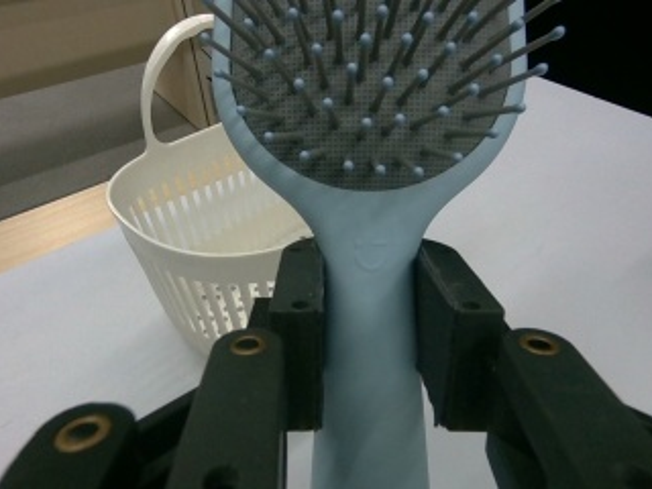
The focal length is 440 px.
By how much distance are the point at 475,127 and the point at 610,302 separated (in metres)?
0.265

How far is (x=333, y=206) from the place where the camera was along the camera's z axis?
92mm

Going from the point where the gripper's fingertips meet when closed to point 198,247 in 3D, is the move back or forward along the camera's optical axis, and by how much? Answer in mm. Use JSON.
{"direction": "forward", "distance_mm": 168}

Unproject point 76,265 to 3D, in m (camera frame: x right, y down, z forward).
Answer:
(-0.179, 0.015, 0.318)

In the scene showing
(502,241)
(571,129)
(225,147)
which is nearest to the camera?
(225,147)

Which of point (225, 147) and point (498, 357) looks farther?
point (225, 147)

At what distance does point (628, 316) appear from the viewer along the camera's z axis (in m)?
0.282

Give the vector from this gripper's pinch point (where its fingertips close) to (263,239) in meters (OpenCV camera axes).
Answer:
(-0.055, -0.011, 0.206)

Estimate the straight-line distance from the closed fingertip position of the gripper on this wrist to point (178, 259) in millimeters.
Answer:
100

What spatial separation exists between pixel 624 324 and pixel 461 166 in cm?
25.8

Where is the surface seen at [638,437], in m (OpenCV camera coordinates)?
(0.037, 0.023, 0.051)

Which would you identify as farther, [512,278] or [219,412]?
[512,278]

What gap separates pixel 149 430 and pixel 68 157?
1.936 metres

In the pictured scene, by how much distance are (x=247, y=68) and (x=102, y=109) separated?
223.0 cm

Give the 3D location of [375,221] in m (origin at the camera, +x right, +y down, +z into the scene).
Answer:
(0.010, -0.005, 0.091)

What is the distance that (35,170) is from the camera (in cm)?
164.1

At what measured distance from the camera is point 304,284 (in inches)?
3.34

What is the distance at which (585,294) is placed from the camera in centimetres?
29.6

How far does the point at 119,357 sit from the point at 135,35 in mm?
1496

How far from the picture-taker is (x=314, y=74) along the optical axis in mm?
87

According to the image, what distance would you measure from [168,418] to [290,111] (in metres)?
0.060

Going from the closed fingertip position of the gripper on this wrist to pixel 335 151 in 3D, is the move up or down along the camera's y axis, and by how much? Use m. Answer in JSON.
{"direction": "up", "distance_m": 0.026}

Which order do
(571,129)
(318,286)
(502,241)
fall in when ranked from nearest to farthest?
(318,286)
(502,241)
(571,129)

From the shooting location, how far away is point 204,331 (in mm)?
228

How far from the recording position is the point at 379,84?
8.7 centimetres

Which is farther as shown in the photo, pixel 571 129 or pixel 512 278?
pixel 571 129

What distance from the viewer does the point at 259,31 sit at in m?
0.087
